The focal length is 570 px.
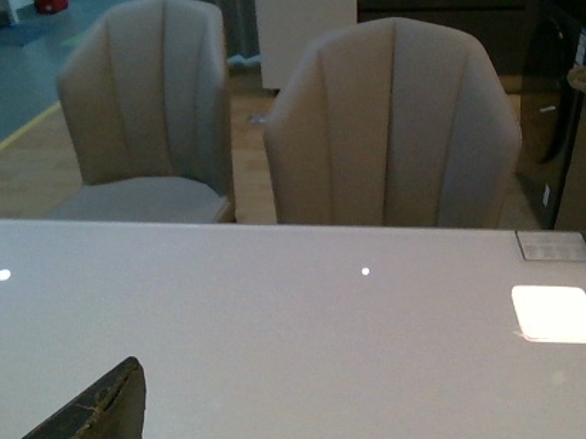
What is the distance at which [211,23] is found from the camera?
50.05 inches

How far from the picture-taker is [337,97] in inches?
40.53

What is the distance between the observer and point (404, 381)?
56.1cm

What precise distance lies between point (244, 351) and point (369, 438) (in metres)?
0.17

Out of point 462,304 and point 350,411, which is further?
point 462,304

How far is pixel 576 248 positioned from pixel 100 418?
2.587ft

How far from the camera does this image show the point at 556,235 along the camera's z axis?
0.78 m

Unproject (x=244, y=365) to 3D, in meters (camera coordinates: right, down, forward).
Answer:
(-0.050, 0.154, 0.593)

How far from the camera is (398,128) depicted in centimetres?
103.8

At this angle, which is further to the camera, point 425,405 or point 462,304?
point 462,304

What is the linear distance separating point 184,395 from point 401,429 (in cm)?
21.4

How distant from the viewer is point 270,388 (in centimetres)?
56.1

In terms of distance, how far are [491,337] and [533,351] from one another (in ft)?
0.15

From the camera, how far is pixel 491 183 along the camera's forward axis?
963 mm

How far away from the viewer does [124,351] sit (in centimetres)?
62.3

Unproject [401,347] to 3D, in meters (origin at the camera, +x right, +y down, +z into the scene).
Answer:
(0.118, 0.139, 0.605)

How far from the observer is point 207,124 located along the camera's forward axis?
4.442ft

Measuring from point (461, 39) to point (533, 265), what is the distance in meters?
0.47

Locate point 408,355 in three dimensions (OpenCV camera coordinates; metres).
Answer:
(0.124, 0.146, 0.593)

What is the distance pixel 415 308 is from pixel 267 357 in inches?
7.41
